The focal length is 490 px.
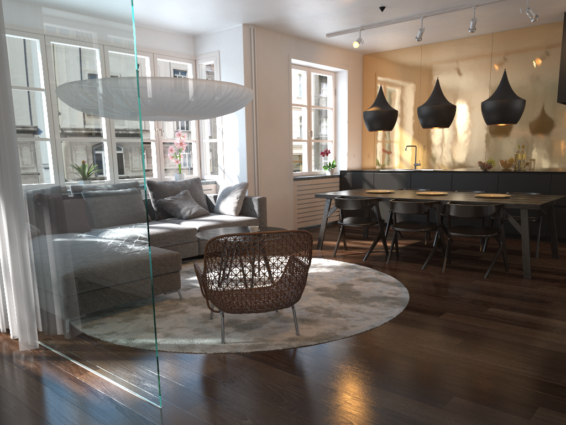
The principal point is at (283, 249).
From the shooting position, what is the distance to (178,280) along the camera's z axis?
154 inches

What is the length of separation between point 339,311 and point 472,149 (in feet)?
15.9

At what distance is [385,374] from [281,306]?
768mm

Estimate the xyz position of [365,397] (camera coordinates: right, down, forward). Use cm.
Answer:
(40, 71, 234)

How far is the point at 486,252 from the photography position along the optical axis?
565 cm

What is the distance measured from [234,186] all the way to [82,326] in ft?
11.9

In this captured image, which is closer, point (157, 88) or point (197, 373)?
point (197, 373)

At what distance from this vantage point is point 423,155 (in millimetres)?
7851

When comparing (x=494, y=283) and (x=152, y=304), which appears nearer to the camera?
(x=152, y=304)

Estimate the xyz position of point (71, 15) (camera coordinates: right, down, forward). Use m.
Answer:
(-0.98, -1.08, 2.26)

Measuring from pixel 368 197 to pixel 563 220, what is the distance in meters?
2.60

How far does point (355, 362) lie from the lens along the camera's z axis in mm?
2736

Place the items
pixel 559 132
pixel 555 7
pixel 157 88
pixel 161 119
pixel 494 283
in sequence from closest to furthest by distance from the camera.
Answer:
pixel 157 88, pixel 161 119, pixel 494 283, pixel 555 7, pixel 559 132

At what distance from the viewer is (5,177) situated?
2.69 meters

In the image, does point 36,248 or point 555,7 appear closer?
point 36,248

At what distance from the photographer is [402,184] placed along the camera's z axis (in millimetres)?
7394

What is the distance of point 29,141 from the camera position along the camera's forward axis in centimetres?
276

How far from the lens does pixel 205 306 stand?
3.77 m

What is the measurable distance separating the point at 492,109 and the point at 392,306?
2452 millimetres

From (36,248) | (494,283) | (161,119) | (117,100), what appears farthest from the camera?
(494,283)

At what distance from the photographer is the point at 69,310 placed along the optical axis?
276cm

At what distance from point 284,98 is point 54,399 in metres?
5.49

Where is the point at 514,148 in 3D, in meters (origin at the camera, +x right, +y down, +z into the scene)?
(3.29, -1.43, 6.95)
